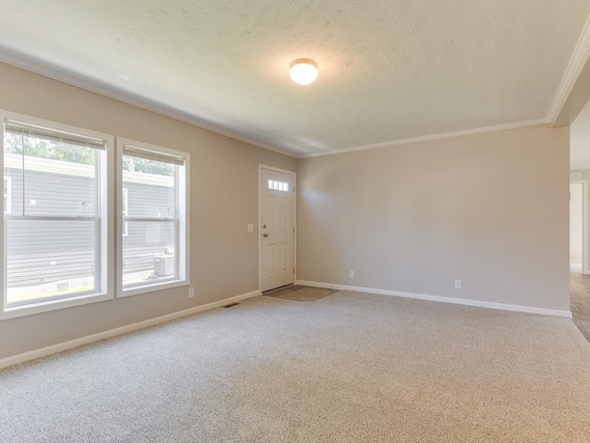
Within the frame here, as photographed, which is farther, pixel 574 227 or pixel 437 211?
pixel 574 227

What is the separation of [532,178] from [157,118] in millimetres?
4668

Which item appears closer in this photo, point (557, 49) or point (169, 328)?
point (557, 49)

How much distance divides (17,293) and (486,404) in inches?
144

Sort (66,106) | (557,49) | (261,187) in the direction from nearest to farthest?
1. (557,49)
2. (66,106)
3. (261,187)

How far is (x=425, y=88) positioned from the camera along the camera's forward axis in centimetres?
306

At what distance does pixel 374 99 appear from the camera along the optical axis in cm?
333

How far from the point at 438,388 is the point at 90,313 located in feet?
10.2

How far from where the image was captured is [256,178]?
16.6ft

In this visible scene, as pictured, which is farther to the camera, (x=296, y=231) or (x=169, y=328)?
(x=296, y=231)

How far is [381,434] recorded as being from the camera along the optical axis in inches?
68.2

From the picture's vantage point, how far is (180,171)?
3959 millimetres

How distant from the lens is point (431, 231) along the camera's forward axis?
4.70 metres

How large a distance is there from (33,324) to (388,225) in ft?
14.6

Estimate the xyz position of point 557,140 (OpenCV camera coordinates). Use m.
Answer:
(3.23, -1.00, 3.90)

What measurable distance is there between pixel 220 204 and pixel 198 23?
263 centimetres

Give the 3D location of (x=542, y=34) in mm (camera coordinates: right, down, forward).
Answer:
(1694, -1275, 2162)

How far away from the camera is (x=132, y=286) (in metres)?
3.45

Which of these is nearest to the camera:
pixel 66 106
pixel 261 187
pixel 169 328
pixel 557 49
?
pixel 557 49

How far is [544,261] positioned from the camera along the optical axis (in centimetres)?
396

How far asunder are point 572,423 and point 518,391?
0.35 metres

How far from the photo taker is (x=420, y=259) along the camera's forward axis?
4.78 meters

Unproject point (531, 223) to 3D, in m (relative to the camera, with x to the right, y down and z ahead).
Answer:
(3.02, 0.03, 4.04)
